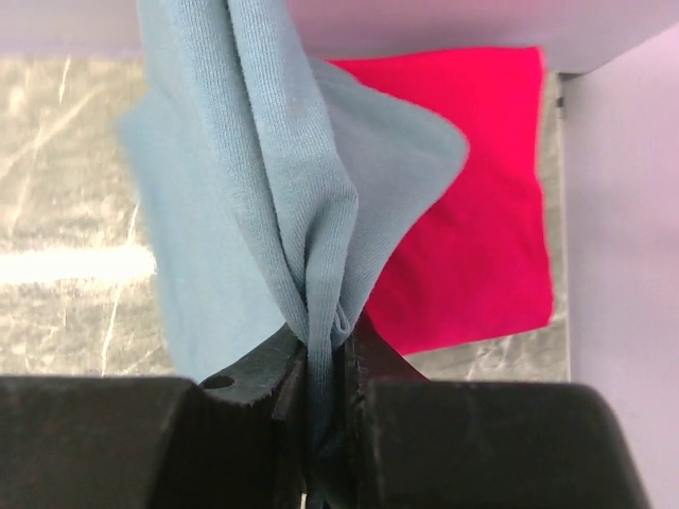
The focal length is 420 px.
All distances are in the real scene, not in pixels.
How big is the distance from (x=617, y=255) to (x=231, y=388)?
15.08 inches

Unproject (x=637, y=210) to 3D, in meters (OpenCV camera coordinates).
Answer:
(0.236, -0.034, 0.336)

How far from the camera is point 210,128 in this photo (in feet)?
0.361

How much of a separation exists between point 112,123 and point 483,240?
0.920 ft

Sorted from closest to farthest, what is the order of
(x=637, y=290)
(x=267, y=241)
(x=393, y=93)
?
(x=267, y=241) < (x=393, y=93) < (x=637, y=290)

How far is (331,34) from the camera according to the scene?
0.287m

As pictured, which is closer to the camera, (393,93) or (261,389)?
(261,389)

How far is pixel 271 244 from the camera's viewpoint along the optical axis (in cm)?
11.1

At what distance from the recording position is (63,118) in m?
0.293

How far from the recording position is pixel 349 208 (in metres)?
0.114

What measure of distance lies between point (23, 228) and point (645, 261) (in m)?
0.469

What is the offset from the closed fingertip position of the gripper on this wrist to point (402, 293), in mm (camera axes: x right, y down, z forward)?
(43, 9, 137)

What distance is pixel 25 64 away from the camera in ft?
0.944

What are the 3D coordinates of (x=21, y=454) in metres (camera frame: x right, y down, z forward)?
(-0.024, 0.015, 0.030)

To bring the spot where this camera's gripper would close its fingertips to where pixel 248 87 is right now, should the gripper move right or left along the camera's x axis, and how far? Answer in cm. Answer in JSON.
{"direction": "left", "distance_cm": 2.1}

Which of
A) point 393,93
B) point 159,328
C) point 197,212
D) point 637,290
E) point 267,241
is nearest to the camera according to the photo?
point 267,241

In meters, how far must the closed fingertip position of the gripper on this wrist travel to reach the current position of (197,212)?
0.132

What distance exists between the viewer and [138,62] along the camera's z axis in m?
0.302

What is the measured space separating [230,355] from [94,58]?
0.778 ft

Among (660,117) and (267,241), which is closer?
(267,241)

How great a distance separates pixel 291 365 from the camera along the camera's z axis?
83mm

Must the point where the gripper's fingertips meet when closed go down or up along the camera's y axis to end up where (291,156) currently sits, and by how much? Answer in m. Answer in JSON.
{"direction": "up", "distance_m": 0.043}

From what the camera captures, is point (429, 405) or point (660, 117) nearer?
point (429, 405)

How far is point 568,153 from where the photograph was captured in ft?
1.332

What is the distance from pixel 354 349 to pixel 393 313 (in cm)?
19.5

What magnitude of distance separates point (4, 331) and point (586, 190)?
19.20 inches

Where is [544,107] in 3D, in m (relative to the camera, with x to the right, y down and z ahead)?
(0.180, -0.133, 0.378)
